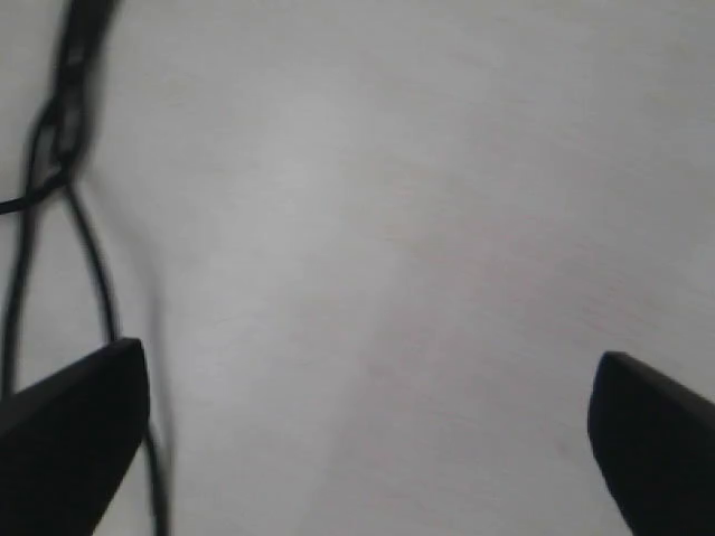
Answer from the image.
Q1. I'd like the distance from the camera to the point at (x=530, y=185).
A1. Approximately 11.9 inches.

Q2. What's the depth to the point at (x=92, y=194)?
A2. Approximately 12.3 inches.

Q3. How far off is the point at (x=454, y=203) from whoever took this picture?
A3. Approximately 12.0 inches.

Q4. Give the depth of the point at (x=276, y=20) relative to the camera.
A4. Approximately 12.1 inches.

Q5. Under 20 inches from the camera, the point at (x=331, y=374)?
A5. Yes.

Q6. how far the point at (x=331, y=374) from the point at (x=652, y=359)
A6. Approximately 6.8 inches.

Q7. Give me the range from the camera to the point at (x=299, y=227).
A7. Approximately 12.1 inches.

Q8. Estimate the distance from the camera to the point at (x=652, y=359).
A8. Approximately 11.8 inches.

